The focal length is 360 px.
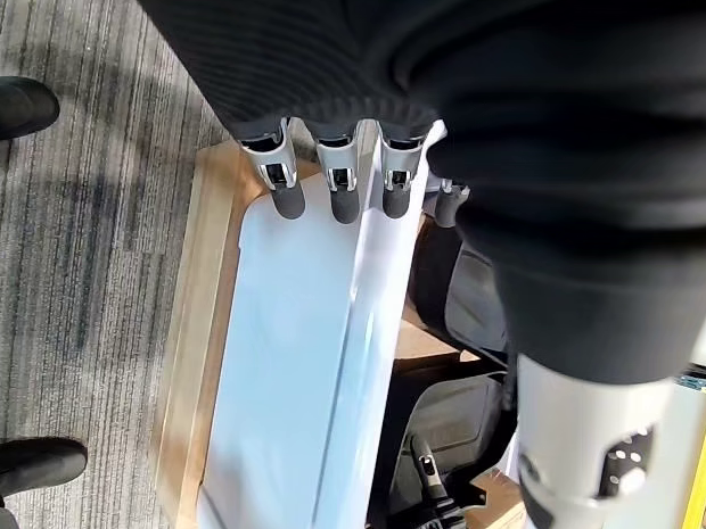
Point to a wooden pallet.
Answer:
(202,337)

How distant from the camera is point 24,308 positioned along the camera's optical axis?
50.1 cm

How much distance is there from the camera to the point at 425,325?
0.320m

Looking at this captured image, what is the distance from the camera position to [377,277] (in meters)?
0.178

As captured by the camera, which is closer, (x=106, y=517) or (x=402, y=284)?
(x=402, y=284)

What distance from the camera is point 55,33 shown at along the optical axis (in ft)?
1.644

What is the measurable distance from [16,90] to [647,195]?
64.2 centimetres

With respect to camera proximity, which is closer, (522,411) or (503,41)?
(503,41)

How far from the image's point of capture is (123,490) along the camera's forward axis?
58.9 cm

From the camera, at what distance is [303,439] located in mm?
218

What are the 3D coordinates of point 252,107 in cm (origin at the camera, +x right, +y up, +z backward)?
(-2.4, 3.8, -8.9)

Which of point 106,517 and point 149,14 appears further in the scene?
point 106,517

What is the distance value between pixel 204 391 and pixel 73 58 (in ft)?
1.604

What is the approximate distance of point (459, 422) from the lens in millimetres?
384

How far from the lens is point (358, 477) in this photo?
17.6 centimetres

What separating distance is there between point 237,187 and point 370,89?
1.325 feet

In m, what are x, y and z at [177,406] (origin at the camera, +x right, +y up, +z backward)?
(-0.241, -0.196, -0.485)

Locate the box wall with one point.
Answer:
(293, 382)

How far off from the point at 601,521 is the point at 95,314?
25.78 inches
